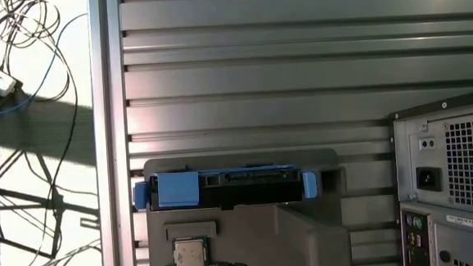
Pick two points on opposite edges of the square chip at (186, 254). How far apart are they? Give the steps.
True size: about 3.4 cm
Endpoints: (173, 256), (205, 253)
Size in the image = sqrt((205 - 173)^2 + (256 - 253)^2) = 32 px
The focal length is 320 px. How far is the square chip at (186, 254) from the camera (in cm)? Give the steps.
Depth = focal length * true size / size in the image = 320 * 3.4 / 32 = 34.0 cm
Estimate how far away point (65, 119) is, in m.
1.19
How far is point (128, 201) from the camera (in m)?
0.36
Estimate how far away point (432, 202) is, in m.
0.33
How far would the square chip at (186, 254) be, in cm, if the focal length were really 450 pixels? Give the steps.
Depth = focal length * true size / size in the image = 450 * 3.4 / 32 = 47.8 cm
